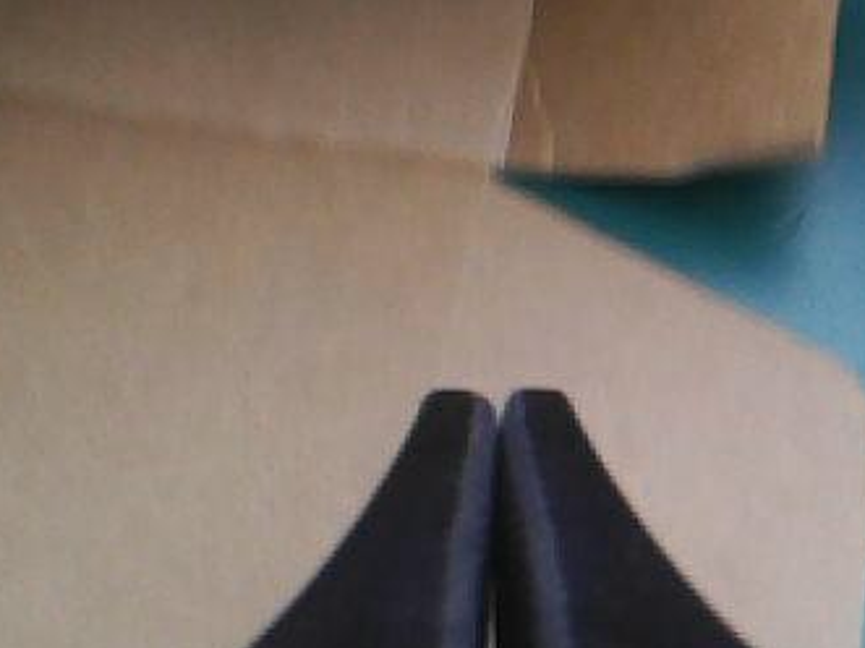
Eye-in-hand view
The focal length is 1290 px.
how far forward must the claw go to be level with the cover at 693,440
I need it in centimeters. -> I'd say 13.3 centimeters.
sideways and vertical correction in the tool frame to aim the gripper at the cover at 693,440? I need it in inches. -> You'd move 1.7 inches to the right and 3.3 inches down.
